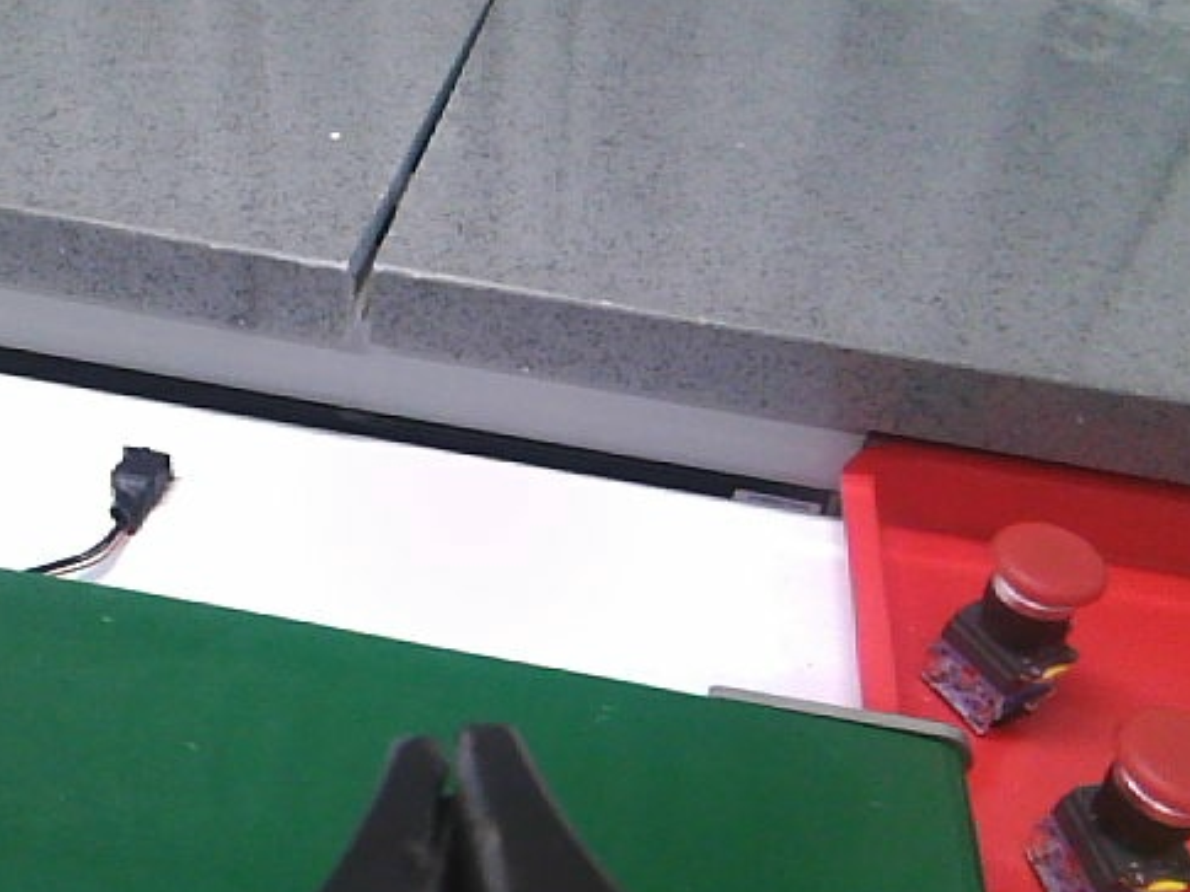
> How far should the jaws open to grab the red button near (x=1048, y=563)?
3.5 centimeters
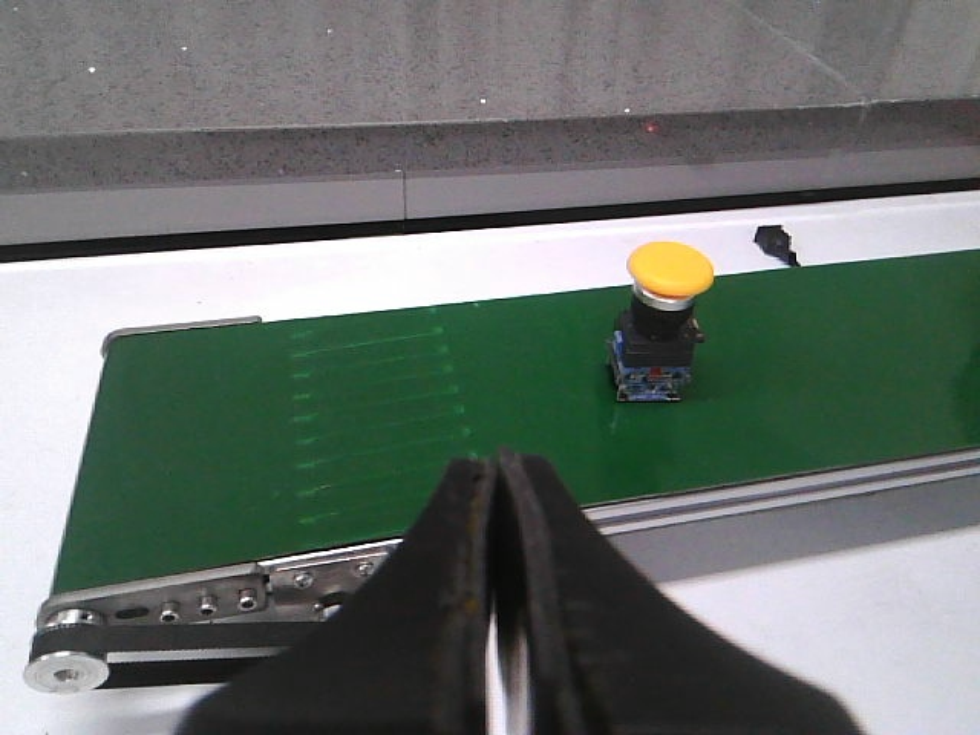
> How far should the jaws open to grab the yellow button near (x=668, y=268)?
3.6 centimeters
